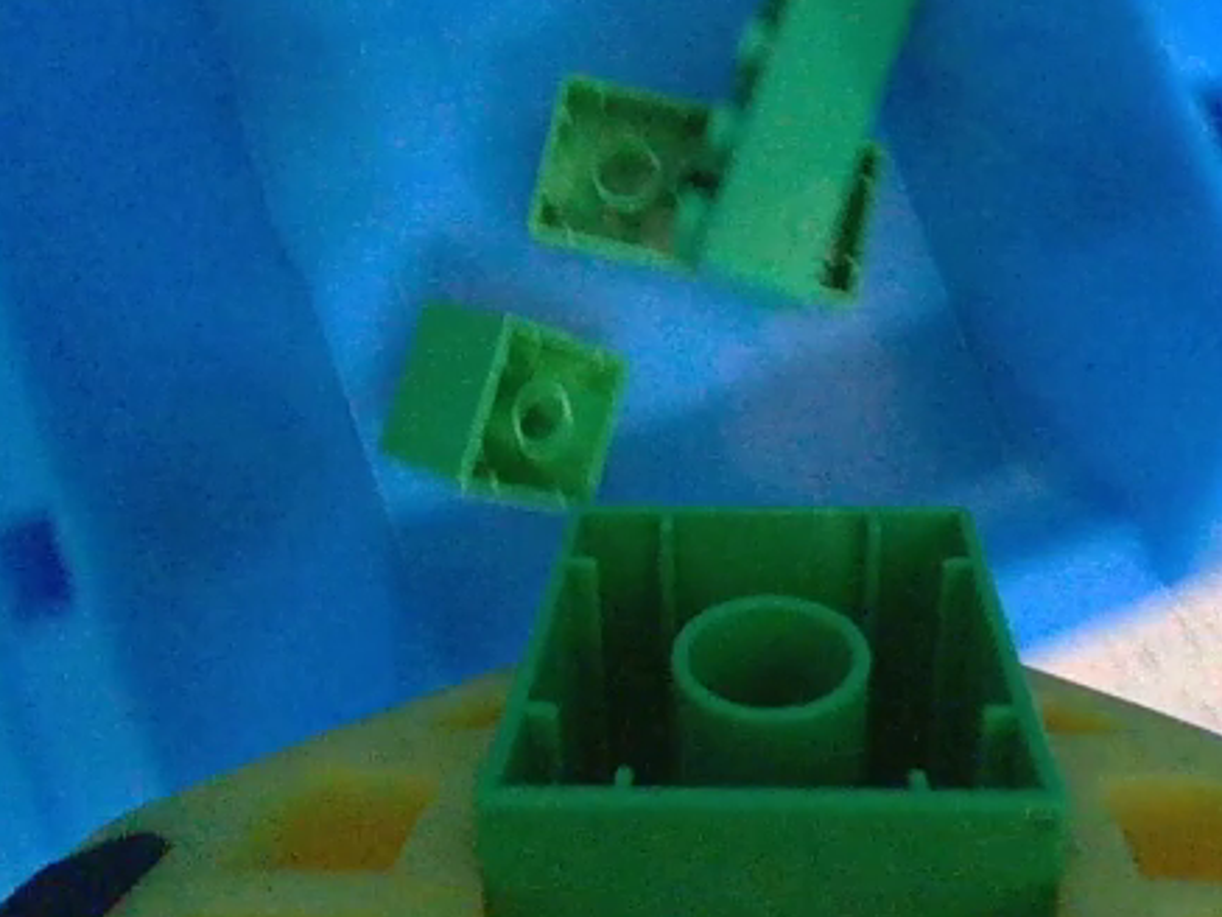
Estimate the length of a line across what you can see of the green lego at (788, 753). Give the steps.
Physical size ~ 3.2 cm
Opposite edges: (490, 753), (1050, 753)
Size in the image = 1050 - 490 = 560 px
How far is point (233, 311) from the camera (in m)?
0.18
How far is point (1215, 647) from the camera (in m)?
0.23
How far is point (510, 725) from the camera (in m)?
0.07
